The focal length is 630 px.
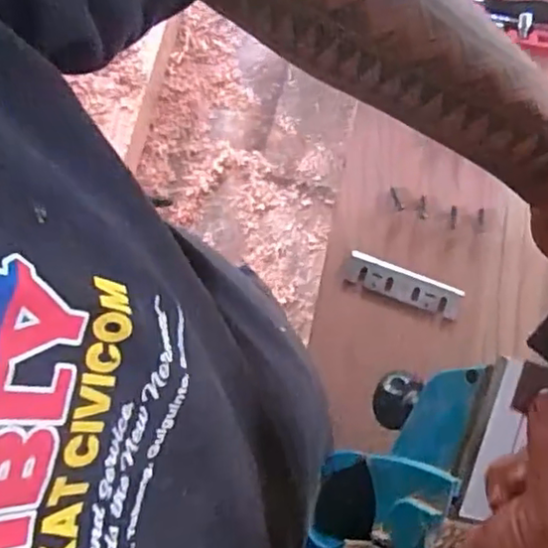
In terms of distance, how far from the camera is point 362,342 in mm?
571

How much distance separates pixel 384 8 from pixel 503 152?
9.8 centimetres

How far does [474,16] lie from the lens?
0.303 metres

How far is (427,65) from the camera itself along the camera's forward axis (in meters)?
0.306

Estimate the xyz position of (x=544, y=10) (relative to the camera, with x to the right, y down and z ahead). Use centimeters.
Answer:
(27.6, -26.9, 57.6)

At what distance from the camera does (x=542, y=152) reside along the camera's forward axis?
29.8 centimetres

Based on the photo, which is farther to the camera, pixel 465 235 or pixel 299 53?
pixel 465 235

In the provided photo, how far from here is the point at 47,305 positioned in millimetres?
207

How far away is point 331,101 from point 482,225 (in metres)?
1.013

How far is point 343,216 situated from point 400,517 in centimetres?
29.0

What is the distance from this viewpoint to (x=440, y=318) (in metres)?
0.567

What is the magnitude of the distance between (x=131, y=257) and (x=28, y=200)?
5.0 centimetres

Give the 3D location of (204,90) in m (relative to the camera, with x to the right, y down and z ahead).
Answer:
(-0.167, -0.480, 1.618)

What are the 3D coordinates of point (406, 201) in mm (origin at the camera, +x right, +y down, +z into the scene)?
(132, -73, 589)

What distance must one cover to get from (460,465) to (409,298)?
19.3cm

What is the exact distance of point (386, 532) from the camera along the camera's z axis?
40.4 centimetres

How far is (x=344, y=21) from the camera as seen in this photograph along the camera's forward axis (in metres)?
0.309

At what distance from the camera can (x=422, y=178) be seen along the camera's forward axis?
61.4 centimetres
